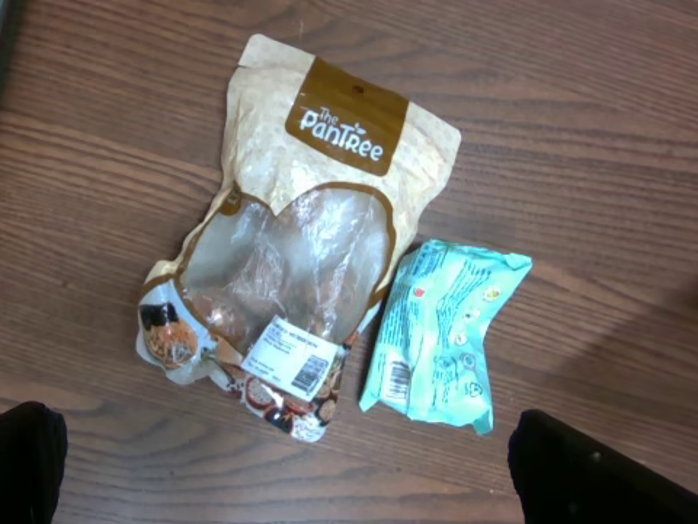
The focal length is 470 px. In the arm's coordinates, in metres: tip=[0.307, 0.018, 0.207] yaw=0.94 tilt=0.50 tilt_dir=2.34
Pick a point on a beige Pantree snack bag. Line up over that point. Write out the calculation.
Beige Pantree snack bag: pixel (258, 306)
Going straight down, the gripper lands at: (252, 332)
Gap right in the picture: about 0.003 m
Gap up in the picture: about 0.016 m
Picture right, in the arm's axes = (cos(yaw), sin(yaw)) = (cos(0.94), sin(0.94)) = (0.590, 0.808)
Picture up, in the arm's axes = (-sin(yaw), cos(yaw)) = (-0.808, 0.590)
Move = gap right * picture right + gap up * picture up = 0.003 * (0.590, 0.808) + 0.016 * (-0.808, 0.590) = (-0.011, 0.012) m
Goal = tip + move = (0.307, 0.018) + (-0.011, 0.012) = (0.296, 0.030) m
Distance to move = sqrt((-0.011)^2 + 0.012^2) = 0.016 m
Lined up before the move (within 0.02 m)? 0.016 < 0.02, so yes
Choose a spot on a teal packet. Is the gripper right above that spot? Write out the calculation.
Teal packet: pixel (458, 281)
Going straight down, the gripper lands at: (252, 332)
Gap right in the picture: about 0.124 m
Gap up in the picture: about 0.031 m
Picture right, in the arm's axes = (cos(yaw), sin(yaw)) = (cos(0.94), sin(0.94)) = (0.590, 0.808)
Picture up, in the arm's axes = (-sin(yaw), cos(yaw)) = (-0.808, 0.590)
Move = gap right * picture right + gap up * picture up = 0.124 * (0.590, 0.808) + 0.031 * (-0.808, 0.590) = (0.048, 0.118) m
Goal = tip + move = (0.307, 0.018) + (0.048, 0.118) = (0.355, 0.136) m
Distance to move = sqrt(0.048^2 + 0.118^2) = 0.127 m
Lined up (within 0.02 m)? 0.127 >= 0.02, so no
